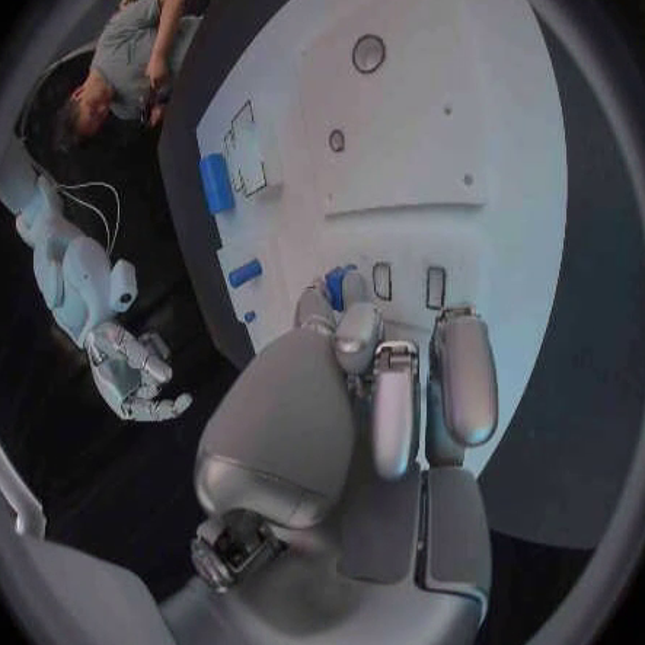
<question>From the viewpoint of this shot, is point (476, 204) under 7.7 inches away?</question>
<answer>yes</answer>
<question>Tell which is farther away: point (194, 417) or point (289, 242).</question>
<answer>point (194, 417)</answer>
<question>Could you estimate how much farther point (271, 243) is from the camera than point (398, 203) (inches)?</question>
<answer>3.7 inches</answer>
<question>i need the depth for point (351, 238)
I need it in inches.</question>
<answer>5.7 inches</answer>
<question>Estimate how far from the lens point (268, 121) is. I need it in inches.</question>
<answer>5.2 inches</answer>
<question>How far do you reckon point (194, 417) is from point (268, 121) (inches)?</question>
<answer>40.1 inches</answer>
